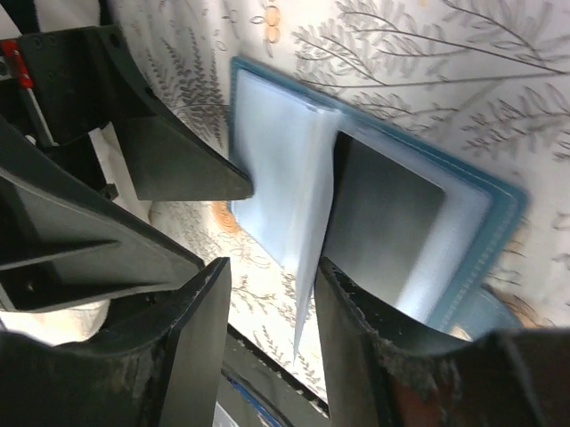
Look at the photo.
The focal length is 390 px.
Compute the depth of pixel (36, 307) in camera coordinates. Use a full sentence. The depth of pixel (36, 307) is 15.3 cm.
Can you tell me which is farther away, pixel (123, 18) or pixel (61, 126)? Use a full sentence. Of pixel (123, 18) and pixel (61, 126), the camera is farther from pixel (123, 18).
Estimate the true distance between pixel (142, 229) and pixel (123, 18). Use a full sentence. Pixel (123, 18) lies at a distance from pixel (142, 229) of about 24.5 cm.
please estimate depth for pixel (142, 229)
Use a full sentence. The distance from the camera to pixel (142, 229) is 14.8 cm.
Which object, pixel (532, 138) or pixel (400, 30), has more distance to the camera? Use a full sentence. Out of pixel (532, 138) and pixel (400, 30), the one further from the camera is pixel (400, 30).
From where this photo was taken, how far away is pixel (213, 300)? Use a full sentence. Relative to the camera, pixel (213, 300) sits at a depth of 10.8 cm.
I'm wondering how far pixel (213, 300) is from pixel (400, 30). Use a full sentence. A string stretched from pixel (400, 30) to pixel (213, 300) would measure 11.3 cm.
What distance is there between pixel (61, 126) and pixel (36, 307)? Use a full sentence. In the real scene, pixel (61, 126) and pixel (36, 307) are separated by 8.7 cm, point to point.
